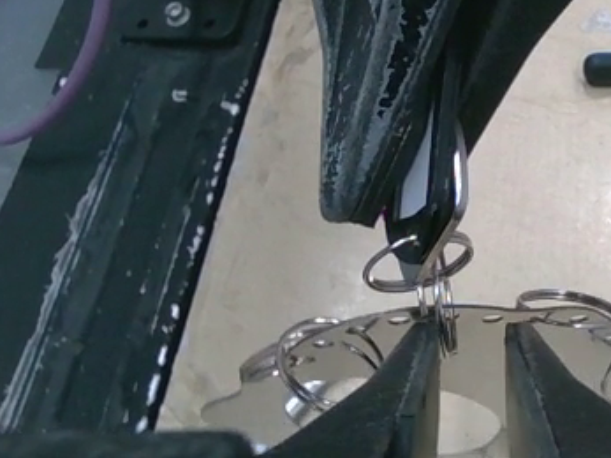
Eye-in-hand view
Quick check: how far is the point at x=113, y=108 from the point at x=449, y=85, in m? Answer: Roughly 0.351 m
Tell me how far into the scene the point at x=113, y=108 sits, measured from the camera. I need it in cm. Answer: Roughly 43.4 cm
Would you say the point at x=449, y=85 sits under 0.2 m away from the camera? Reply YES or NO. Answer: YES
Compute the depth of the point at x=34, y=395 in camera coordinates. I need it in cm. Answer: Roughly 37.4 cm
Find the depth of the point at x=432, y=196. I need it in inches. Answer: Roughly 4.2 in
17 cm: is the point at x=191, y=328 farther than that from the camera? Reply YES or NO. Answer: YES
